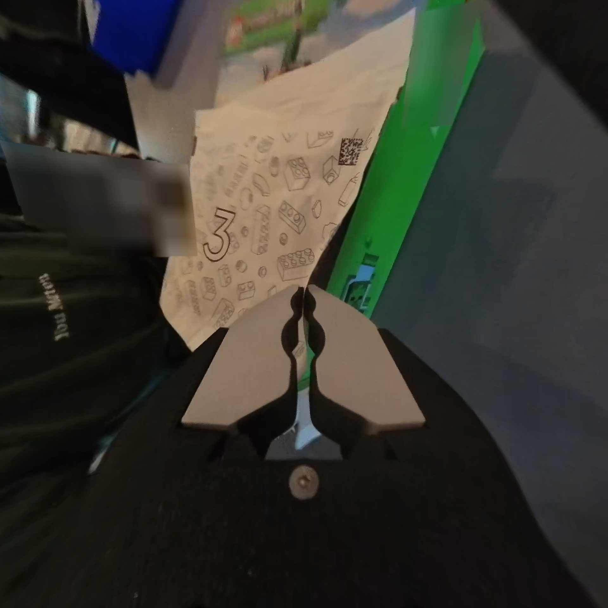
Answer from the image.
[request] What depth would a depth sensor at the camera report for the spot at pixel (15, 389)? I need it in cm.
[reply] Around 33.5 cm.
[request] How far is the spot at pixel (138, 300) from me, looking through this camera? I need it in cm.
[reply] Around 48.5 cm.
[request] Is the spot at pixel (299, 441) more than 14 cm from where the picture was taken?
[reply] Yes.
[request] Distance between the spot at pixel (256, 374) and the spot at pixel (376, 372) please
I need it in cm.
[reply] Around 3.7 cm.
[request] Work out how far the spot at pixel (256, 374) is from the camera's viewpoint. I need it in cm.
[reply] Around 7.7 cm.
